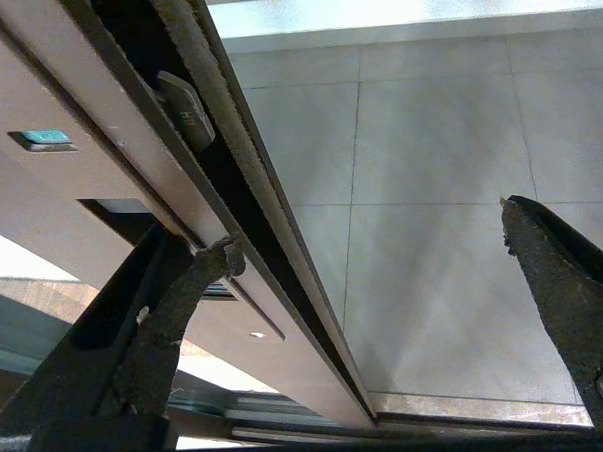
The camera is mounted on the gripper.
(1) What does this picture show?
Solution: A wrist-camera view of two dark, worn gripper fingers near the brownish metal edge of what looks like a sliding door or window, with a grey tiled floor beyond it.
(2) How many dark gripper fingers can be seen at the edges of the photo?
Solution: Two
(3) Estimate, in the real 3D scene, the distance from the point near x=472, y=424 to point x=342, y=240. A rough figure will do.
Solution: about 0.6 meters
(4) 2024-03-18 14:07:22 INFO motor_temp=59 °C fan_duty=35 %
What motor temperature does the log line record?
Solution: 59 °C
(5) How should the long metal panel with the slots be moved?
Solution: Slowly, keeping fingers clear of its edges
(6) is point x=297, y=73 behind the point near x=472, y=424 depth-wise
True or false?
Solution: true
